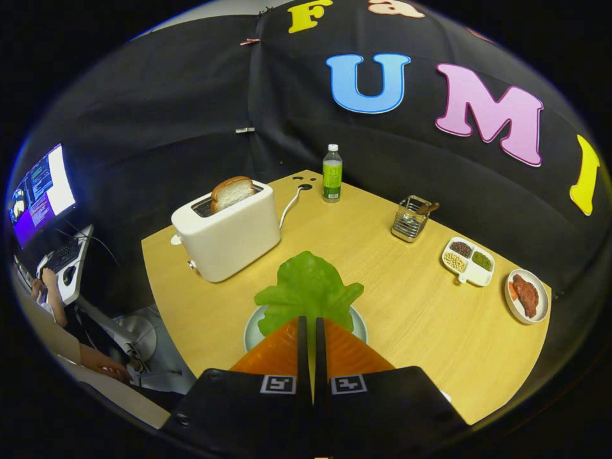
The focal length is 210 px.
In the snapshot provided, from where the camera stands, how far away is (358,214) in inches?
24.17

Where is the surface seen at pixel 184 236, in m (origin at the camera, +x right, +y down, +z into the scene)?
(-0.209, 0.011, 0.316)

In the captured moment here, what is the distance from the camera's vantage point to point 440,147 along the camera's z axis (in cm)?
48.9

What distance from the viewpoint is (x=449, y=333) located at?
27.2 cm

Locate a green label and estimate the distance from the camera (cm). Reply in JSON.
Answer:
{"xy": [332, 173], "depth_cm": 62.0}

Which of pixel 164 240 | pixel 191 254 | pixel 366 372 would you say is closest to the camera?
pixel 366 372

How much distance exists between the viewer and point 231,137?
906 mm

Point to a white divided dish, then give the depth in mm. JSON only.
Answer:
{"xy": [468, 261], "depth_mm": 396}

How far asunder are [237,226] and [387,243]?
36.0 cm

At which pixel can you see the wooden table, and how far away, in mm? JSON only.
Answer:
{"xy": [410, 319], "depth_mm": 319}

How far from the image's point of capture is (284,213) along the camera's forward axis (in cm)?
60.3

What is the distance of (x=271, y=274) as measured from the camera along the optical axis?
0.435 meters

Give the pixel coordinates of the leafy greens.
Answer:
[308, 290]

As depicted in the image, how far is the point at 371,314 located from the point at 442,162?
21.29 inches

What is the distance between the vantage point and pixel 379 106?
54.5cm

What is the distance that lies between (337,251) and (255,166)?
0.823 metres

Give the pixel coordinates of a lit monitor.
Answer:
(42, 194)

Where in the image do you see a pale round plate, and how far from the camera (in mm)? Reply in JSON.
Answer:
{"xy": [361, 326], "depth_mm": 299}

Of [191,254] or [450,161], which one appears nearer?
[191,254]

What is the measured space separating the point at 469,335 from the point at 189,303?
575 mm

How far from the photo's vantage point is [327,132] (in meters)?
0.759

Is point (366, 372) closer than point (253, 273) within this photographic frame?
Yes

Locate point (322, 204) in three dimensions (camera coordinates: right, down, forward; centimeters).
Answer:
(5.2, -9.1, 67.0)
